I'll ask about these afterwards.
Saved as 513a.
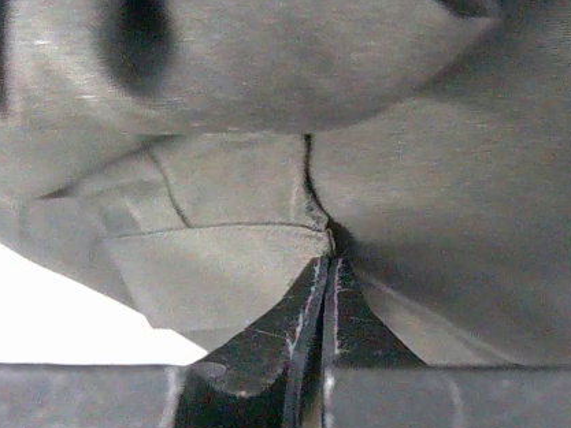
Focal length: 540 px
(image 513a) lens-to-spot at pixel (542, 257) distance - 10.9 cm.
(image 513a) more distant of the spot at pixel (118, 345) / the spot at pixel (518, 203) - The spot at pixel (118, 345).
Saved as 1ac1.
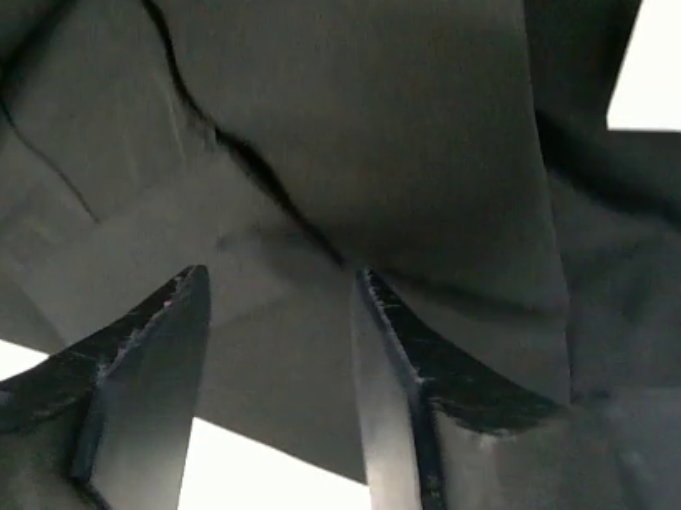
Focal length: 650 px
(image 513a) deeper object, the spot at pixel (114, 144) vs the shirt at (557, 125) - The spot at pixel (114, 144).
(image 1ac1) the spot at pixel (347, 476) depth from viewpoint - 22.0 cm.
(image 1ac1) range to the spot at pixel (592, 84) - 11.7 cm.
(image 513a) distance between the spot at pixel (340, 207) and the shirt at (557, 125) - 5.6 cm.
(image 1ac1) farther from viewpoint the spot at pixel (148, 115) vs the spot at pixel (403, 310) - The spot at pixel (148, 115).
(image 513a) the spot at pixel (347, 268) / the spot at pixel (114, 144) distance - 8.7 cm.
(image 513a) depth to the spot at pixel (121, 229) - 20.3 cm.
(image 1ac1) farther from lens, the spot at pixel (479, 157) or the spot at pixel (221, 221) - The spot at pixel (221, 221).
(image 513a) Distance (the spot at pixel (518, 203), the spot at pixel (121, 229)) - 14.5 cm.
